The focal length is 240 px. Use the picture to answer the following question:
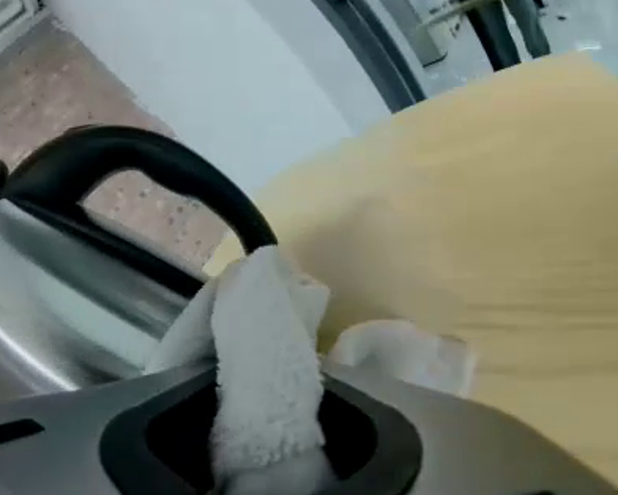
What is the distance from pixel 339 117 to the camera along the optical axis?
24.59 inches

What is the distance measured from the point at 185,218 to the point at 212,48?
1.024 metres

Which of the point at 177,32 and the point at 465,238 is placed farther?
the point at 177,32

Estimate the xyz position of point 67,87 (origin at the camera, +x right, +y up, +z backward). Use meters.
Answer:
(-1.430, 0.996, -0.826)

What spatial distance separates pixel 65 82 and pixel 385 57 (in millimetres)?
1779

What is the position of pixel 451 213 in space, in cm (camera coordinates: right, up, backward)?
(12.4, 2.8, -19.7)

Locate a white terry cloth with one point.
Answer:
(267, 353)

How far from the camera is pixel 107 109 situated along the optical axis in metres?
1.011

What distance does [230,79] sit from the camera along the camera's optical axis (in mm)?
704

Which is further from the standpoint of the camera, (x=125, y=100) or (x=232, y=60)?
(x=125, y=100)

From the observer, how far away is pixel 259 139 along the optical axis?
88.9cm

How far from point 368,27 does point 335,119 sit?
1.369ft

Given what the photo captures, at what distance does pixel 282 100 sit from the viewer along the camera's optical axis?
671mm

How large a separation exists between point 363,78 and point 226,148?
0.716 m

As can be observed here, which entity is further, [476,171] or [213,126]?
[213,126]

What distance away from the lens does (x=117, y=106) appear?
1.042 metres

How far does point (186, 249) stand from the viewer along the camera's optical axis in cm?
139.9

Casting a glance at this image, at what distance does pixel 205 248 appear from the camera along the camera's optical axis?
146.9 cm
